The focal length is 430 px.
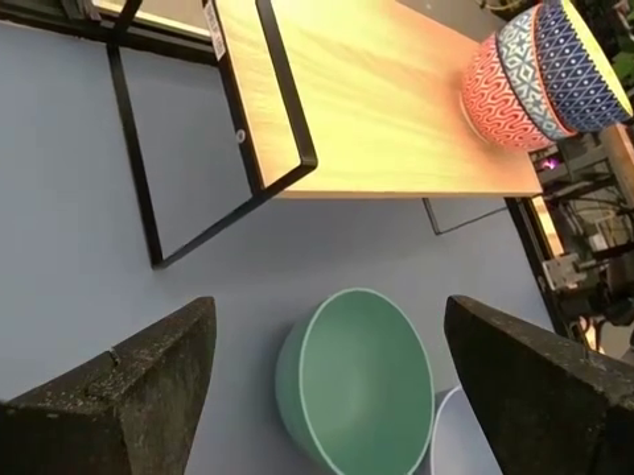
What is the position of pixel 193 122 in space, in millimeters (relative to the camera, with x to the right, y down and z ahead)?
(-113, -106, 385)

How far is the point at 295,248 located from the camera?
16.73 inches

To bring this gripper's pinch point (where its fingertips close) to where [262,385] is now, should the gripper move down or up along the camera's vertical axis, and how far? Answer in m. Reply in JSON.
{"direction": "down", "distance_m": 0.103}

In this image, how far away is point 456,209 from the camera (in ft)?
2.224

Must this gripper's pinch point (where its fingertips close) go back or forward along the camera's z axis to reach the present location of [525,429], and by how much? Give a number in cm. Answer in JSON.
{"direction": "back", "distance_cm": 3.2}

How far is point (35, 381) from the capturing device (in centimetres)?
24.7

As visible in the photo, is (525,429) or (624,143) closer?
(525,429)

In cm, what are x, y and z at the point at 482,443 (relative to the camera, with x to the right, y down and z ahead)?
(17.3, 21.7, 45.3)

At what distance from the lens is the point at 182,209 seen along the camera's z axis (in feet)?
1.154

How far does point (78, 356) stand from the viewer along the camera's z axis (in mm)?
267

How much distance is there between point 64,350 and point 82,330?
0.053 ft

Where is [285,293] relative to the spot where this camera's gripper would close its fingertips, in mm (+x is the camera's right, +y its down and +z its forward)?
(-34, 32, 290)

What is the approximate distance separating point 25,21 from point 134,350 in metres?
0.345

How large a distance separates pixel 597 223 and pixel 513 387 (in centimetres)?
346.4

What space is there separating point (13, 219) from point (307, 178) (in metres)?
0.194

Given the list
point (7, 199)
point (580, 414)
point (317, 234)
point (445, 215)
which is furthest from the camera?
point (445, 215)

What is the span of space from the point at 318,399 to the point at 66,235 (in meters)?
0.245

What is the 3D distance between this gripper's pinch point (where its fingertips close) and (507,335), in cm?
4.2

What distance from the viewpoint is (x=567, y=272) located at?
2.637 feet

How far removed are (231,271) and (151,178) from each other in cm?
10.1

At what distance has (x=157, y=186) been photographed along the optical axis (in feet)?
1.120

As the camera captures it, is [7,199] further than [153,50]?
No

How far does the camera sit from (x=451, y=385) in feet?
1.723

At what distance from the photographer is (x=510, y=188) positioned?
448 millimetres

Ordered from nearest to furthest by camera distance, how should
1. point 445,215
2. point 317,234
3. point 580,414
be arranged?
1. point 580,414
2. point 317,234
3. point 445,215

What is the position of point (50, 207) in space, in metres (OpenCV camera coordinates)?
(-0.182, -0.020, 0.281)

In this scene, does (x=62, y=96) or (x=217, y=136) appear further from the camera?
(x=217, y=136)
